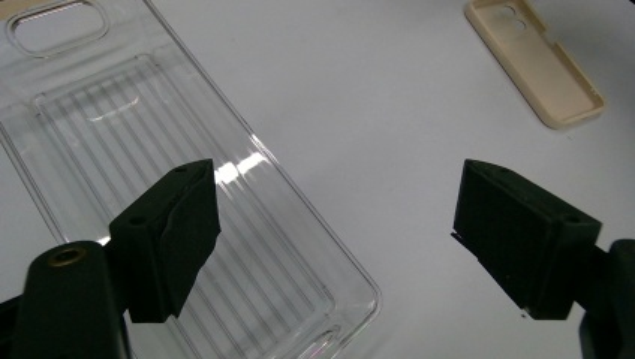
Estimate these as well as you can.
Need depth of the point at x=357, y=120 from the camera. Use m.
around 0.28 m

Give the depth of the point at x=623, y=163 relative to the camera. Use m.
around 0.32 m

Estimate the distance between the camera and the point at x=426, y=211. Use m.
around 0.26 m

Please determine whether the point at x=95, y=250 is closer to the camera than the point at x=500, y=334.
yes

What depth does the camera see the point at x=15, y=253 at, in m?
around 0.19 m

